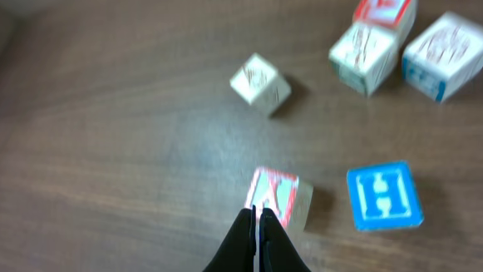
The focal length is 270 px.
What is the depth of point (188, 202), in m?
0.223
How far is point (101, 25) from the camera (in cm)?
42.5
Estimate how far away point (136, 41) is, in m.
0.357
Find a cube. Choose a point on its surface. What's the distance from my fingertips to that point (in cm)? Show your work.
Where the fingertips would meet: pixel (256, 220), depth ≈ 9.5 cm
Cube: pixel (446, 55), depth ≈ 14.5 cm
Ahead = object depth - fingertip depth = 14.5 - 9.5 = 5.0 cm
Right of the fingertips ≈ 10.3 cm
Down from the fingertips ≈ -7.1 cm
Total distance = sqrt(ahead^2 + right^2 + down^2) = sqrt(5.0^2 + 10.3^2 + (-7.1)^2) = 13.5 cm
